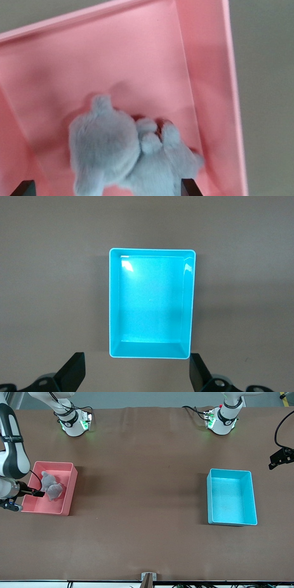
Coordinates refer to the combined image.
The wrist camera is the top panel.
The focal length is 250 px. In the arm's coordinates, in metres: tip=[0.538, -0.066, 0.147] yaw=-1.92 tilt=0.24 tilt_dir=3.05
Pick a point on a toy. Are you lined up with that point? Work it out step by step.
Toy: at (124, 159)
Spot straight below the gripper: (107, 114)
Gap right in the picture ≈ 0.016 m
Gap up in the picture ≈ -0.042 m
Picture right, in the arm's axes = (cos(yaw), sin(yaw)) = (cos(-1.92), sin(-1.92)) = (-0.342, -0.940)
Picture up, in the arm's axes = (-sin(yaw), cos(yaw)) = (0.940, -0.342)
Move = gap right × picture right + gap up × picture up = 0.016 × (-0.342, -0.940) + (-0.042) × (0.940, -0.342) = (-0.045, -0.001) m
Target = tip + move = (0.538, -0.066) + (-0.045, -0.001) = (0.493, -0.067) m
Length of the move = √((-0.045)² + (-0.001)²) = 0.045 m
Lined up (within 0.02 m)? 0.045 ≥ 0.02, so no
